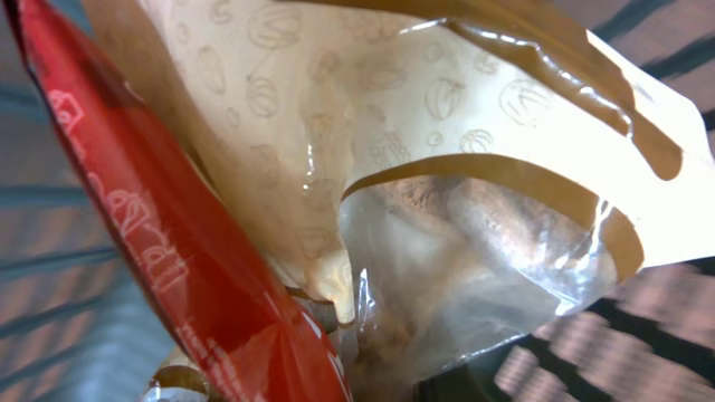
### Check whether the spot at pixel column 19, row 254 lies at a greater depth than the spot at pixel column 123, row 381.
nope

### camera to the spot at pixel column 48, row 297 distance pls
181 mm

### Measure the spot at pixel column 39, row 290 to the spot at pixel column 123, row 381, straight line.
108 mm

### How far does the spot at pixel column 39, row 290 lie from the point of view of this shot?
174 mm

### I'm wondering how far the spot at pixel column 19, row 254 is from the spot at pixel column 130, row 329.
111 mm

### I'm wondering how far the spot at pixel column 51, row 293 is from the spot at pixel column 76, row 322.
39 mm

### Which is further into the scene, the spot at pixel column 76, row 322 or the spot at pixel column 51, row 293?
the spot at pixel column 76, row 322

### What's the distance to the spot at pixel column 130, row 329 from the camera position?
243 mm

